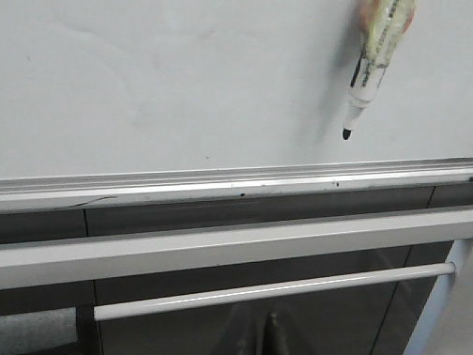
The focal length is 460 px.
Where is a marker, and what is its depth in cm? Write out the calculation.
Pixel: (379, 39)
Edge pixels: (358, 59), (384, 72)
Span in the image = √((384 - 358)² + (72 - 59)²) = 29 px
True span ≈ 1.5 cm
Depth = focal length × true span / span in the image = 460 × 1.5 / 29 = 23.8 cm
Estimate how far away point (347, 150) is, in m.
0.289
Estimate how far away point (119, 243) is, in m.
0.287
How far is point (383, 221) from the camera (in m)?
0.342
